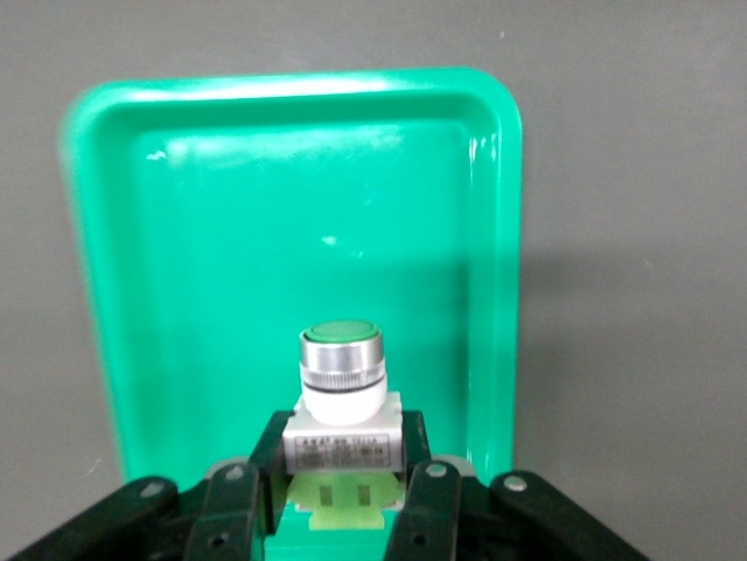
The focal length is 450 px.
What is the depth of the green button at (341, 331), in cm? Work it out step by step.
Physical size ≈ 2.5 cm
Opposite edges: (304, 331), (378, 331)
Apparent size = 378 − 304 = 74 px
Depth = focal length × physical size ÷ apparent size = 450 × 2.5 ÷ 74 = 15.2 cm
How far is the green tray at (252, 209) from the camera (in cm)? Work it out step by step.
Physical size ≈ 26.7 cm
Opposite edges: (89, 284), (517, 272)
Apparent size = √((517 − 89)² + (284 − 272)²) = 428 px
Depth = focal length × physical size ÷ apparent size = 450 × 26.7 ÷ 428 = 28.1 cm
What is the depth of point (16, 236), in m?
0.301
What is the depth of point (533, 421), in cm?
32.6
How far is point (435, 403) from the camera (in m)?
0.321
